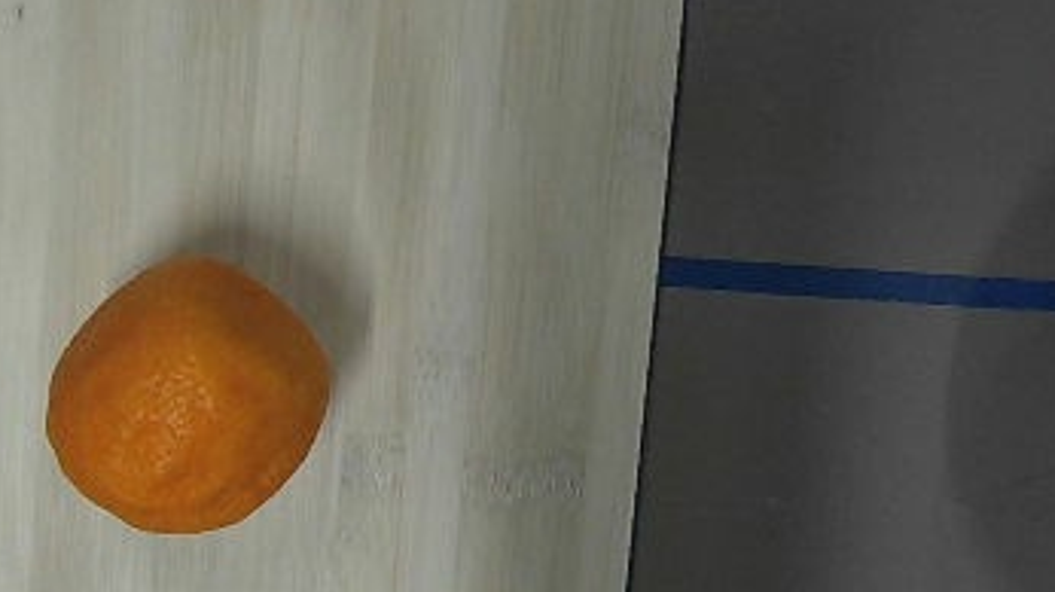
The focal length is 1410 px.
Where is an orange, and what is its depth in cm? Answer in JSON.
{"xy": [193, 382], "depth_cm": 37.7}
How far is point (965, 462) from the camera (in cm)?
46.5
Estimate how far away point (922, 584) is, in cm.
47.0
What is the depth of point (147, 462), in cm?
38.0
